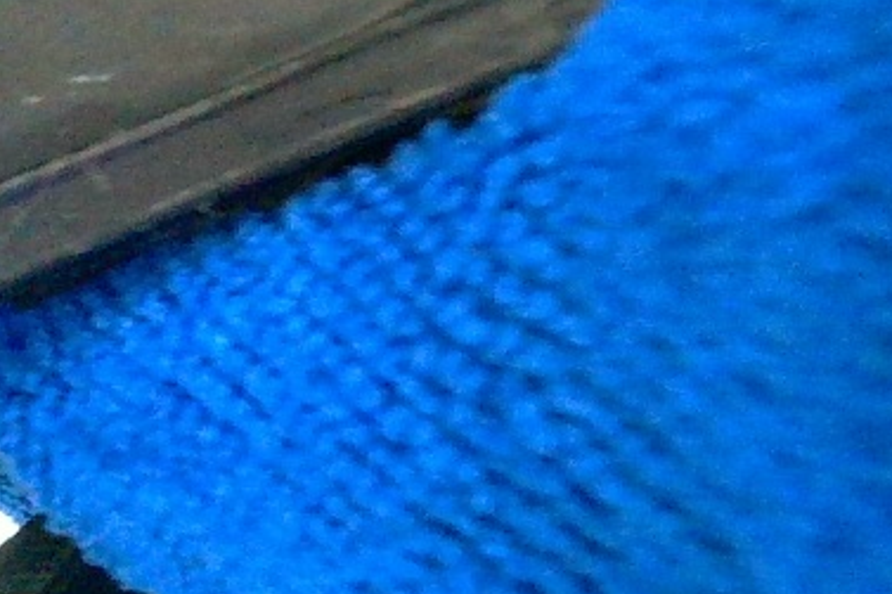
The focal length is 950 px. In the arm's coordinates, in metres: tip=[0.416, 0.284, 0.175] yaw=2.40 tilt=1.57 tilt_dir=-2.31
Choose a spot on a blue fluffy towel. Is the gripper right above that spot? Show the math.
Blue fluffy towel: pixel (448, 552)
Spot straight below the gripper: (526, 445)
Gap right in the picture: about 0.001 m
Gap up in the picture: about -0.033 m
Picture right, in the arm's axes = (cos(yaw), sin(yaw)) = (cos(2.40), sin(2.40)) = (-0.737, 0.675)
Picture up, in the arm's axes = (-sin(yaw), cos(yaw)) = (-0.675, -0.737)
Move = gap right * picture right + gap up * picture up = 0.001 * (-0.737, 0.675) + (-0.033) * (-0.675, -0.737) = (0.022, 0.025) m
New position = tip + move = (0.416, 0.284) + (0.022, 0.025) = (0.438, 0.309) m
Length of the move = sqrt(0.022^2 + 0.025^2) = 0.033 m
Lined up (within 0.02 m)? 0.033 >= 0.02, so no
